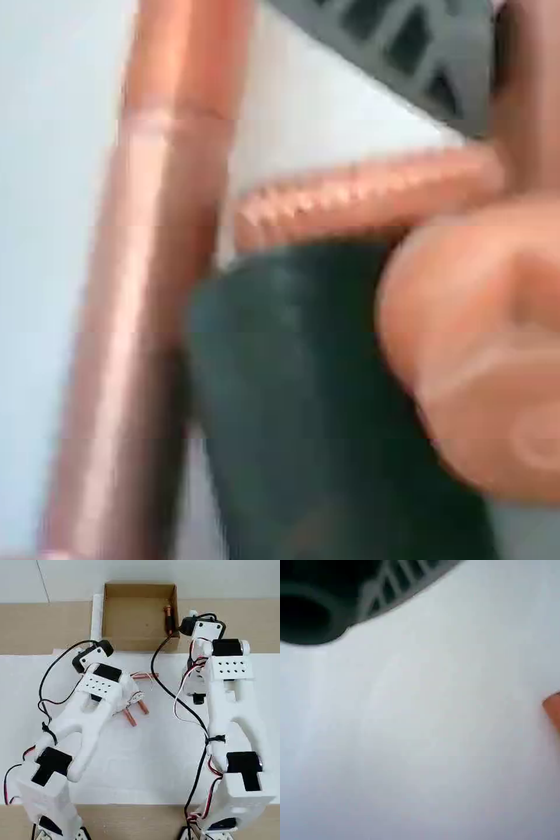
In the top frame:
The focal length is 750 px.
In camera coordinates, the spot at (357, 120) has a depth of 123 millimetres.
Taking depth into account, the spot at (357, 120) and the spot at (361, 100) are 3 millimetres apart.
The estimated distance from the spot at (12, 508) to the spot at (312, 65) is 106 millimetres.
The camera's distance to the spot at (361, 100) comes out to 122 millimetres.
